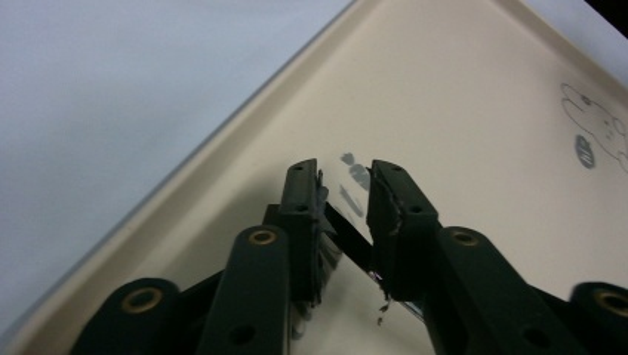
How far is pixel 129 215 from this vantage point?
94 mm

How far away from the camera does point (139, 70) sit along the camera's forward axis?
0.116 metres

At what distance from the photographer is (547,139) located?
210mm

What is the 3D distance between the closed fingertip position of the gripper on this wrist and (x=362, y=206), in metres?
0.016

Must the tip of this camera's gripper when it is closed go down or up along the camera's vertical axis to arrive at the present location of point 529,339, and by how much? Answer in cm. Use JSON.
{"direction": "down", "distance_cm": 1.6}

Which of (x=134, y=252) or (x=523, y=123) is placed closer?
(x=134, y=252)

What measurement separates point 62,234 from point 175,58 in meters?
0.074

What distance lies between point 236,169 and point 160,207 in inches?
1.17

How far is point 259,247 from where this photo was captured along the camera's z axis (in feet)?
0.215

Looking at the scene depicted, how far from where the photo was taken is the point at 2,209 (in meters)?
0.083

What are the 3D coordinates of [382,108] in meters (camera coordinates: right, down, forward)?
(0.034, -0.034, 0.157)

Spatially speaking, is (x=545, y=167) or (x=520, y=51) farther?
(x=520, y=51)

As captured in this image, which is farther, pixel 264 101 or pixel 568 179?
pixel 568 179

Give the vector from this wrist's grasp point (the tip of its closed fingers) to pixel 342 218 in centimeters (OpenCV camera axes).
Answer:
(0.0, 0.6, -0.2)

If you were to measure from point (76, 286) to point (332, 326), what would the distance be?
70 millimetres

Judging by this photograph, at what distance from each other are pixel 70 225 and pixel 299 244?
2.56 inches

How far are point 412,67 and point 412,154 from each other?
62 millimetres

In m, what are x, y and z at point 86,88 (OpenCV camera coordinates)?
(-0.075, -0.030, 0.105)

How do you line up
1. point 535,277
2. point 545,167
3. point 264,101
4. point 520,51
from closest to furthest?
point 264,101
point 535,277
point 545,167
point 520,51

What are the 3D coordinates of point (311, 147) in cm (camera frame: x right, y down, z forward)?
(-0.1, -1.2, 12.9)

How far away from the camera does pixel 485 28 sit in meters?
0.246

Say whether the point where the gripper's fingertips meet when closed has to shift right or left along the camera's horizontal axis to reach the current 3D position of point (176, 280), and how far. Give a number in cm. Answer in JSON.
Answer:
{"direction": "left", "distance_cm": 4.7}

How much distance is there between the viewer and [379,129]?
15.0 cm

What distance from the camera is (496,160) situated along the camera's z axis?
177 millimetres

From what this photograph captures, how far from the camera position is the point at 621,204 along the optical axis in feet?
0.690

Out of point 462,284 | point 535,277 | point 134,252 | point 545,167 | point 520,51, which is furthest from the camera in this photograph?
point 520,51

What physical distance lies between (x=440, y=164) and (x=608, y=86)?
0.246m
